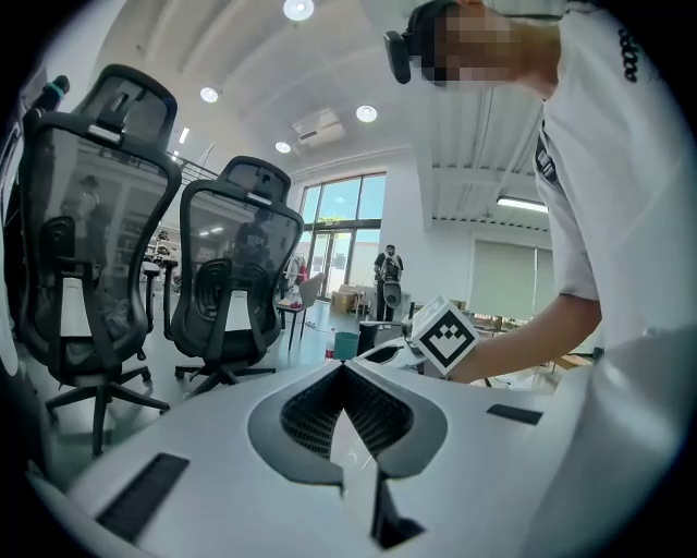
Seen from the camera, the spot at column 244, row 262 lies at a depth of 0.61m.
The spot at column 279, row 253 sits 0.71m from the camera.
Depth comparison of the spot at column 436, row 191 and the spot at column 344, row 338: the farther is the spot at column 436, row 191.
